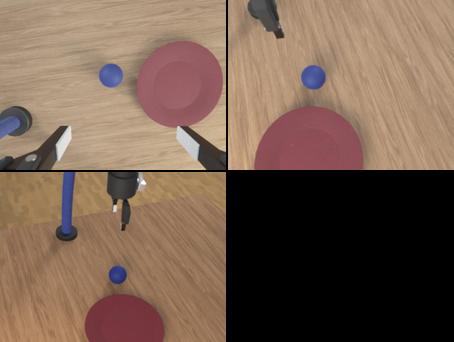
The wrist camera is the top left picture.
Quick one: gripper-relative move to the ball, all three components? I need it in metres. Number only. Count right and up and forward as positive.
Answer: -0.012, 0.025, 0.229
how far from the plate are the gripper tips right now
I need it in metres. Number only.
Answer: 0.354
